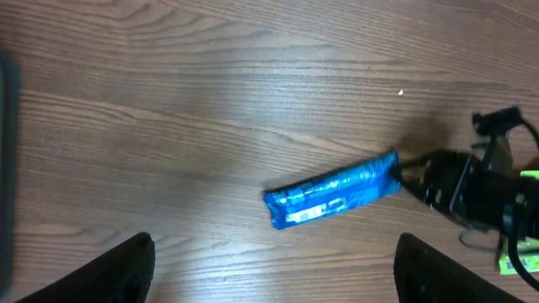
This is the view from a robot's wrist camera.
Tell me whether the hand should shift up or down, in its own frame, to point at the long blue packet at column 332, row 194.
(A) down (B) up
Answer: A
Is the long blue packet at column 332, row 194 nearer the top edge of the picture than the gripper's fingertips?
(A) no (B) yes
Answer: B
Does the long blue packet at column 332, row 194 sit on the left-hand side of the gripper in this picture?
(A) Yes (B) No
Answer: B
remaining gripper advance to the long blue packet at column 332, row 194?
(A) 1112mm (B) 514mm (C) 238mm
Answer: C
